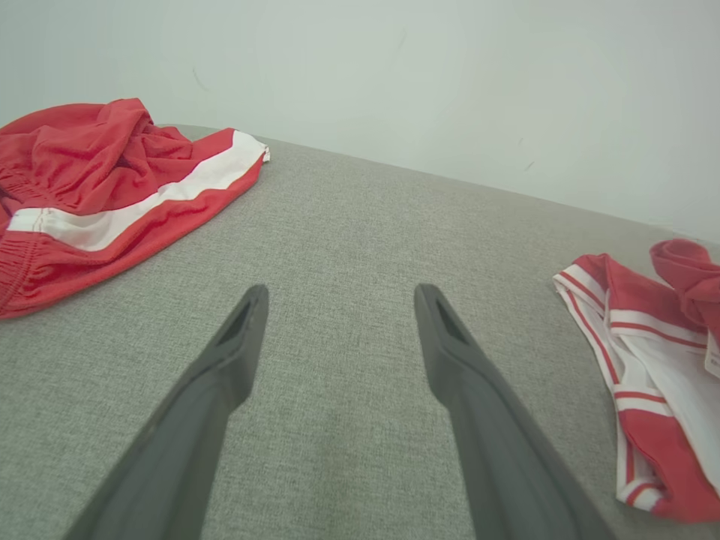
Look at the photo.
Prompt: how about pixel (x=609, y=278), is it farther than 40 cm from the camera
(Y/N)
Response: N.

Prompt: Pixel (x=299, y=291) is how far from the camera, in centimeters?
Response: 23.1 cm, roughly.

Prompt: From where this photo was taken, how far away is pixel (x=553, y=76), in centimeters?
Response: Maybe 56.7 cm.

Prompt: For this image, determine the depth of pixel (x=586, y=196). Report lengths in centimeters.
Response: It's 65.9 cm away.

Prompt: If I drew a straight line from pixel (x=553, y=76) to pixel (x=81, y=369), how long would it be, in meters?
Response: About 0.681 m.

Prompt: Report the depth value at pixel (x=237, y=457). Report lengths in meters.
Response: 0.156 m.

